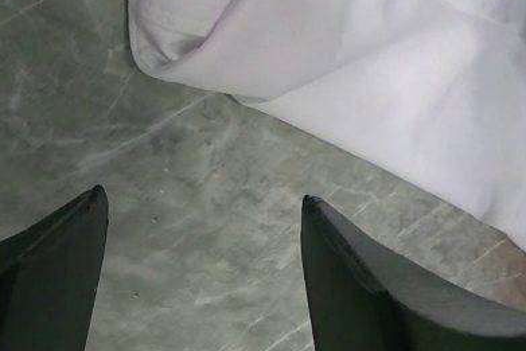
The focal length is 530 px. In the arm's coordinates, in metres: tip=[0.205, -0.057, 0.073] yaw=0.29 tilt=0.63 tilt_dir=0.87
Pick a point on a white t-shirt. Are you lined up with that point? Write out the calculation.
White t-shirt: at (441, 45)
Where the gripper would land, going straight down: (116, 108)
Offset right in the picture: about 0.164 m
Offset up in the picture: about -0.001 m
Picture right, in the arm's axes = (cos(yaw), sin(yaw)) = (cos(0.29), sin(0.29)) = (0.958, 0.286)
Picture up, in the arm's axes = (-sin(yaw), cos(yaw)) = (-0.286, 0.958)
Move = offset right * picture right + offset up * picture up = 0.164 * (0.958, 0.286) + (-0.001) * (-0.286, 0.958) = (0.157, 0.046) m
Goal = tip + move = (0.205, -0.057) + (0.157, 0.046) = (0.362, -0.011) m
Length of the move = sqrt(0.157^2 + 0.046^2) = 0.164 m
Lined up (within 0.02 m)? 0.164 >= 0.02, so no
